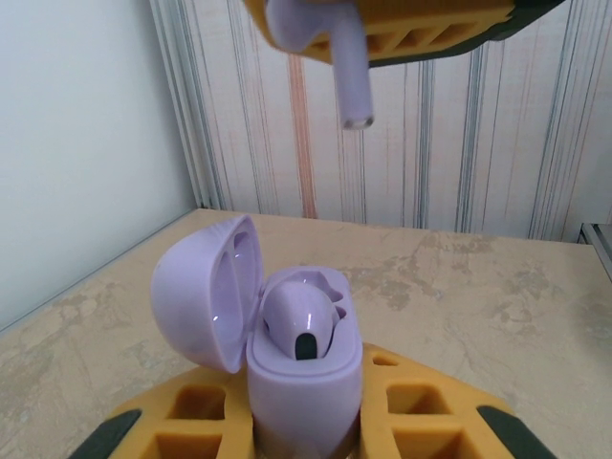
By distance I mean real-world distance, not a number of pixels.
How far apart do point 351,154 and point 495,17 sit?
61.3 centimetres

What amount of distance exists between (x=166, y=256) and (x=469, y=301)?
1.485ft

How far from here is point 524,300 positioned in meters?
0.439

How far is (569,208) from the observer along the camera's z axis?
0.587 metres

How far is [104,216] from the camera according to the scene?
2.328 feet

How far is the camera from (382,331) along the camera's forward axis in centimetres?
41.8

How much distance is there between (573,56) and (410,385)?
2.037ft

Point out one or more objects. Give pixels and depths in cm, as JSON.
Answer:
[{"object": "purple charging case", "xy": [304, 377], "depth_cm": 5.5}, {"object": "held purple earbud", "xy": [346, 66], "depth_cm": 6.6}]

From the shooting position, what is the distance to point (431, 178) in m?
0.653

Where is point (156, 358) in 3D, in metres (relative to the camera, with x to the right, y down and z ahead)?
(-0.164, 0.147, 0.416)

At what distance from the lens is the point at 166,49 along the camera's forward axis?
2.364 feet

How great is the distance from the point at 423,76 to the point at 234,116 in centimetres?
37.0

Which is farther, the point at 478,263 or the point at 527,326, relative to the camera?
the point at 478,263

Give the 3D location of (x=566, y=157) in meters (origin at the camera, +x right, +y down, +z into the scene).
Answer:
(0.401, -0.106, 0.559)

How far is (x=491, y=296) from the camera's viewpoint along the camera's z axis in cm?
45.2

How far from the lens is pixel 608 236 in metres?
0.546

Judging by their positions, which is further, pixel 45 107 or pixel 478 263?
pixel 45 107

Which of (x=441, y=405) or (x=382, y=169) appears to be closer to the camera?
(x=441, y=405)
